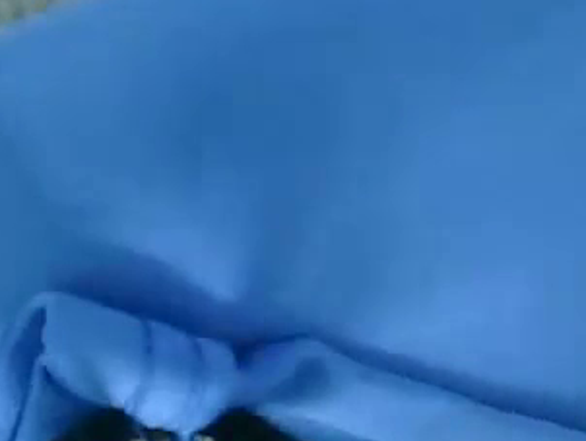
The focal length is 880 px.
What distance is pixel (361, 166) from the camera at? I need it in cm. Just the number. 12.6
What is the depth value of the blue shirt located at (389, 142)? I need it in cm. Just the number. 12.5
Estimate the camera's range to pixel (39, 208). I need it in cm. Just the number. 11.9
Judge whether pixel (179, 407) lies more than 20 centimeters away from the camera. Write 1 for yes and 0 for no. 0
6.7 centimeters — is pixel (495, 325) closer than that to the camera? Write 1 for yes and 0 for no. 0
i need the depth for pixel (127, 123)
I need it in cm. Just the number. 11.7
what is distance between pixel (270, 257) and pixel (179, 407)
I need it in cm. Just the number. 2.5
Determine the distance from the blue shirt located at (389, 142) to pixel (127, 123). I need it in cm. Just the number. 3.6
